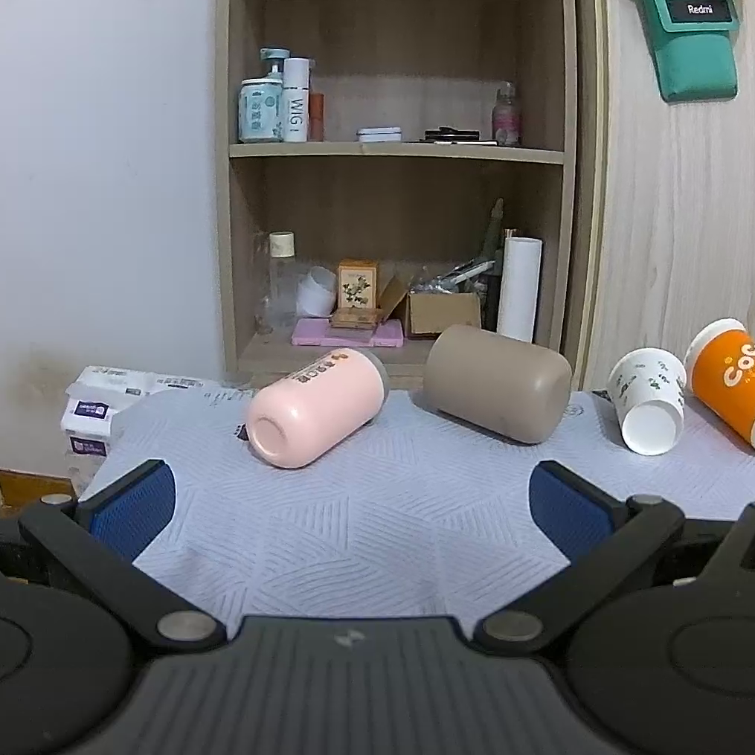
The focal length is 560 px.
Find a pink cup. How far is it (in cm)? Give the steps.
Pixel: (313, 405)
Opposite edges: (297, 370), (337, 444)
Apparent size = sqrt((337 - 297)**2 + (444 - 370)**2) = 84 px
Physical size ~ 6.1 cm
Depth = focal length * physical size / apparent size = 560 * 6.1 / 84 = 40.7 cm
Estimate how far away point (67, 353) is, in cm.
121.5
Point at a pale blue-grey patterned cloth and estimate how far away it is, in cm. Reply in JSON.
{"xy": [376, 509], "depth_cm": 34.1}
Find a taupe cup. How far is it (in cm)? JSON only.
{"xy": [495, 383], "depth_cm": 41.2}
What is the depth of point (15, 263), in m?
1.144
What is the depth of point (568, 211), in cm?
72.3
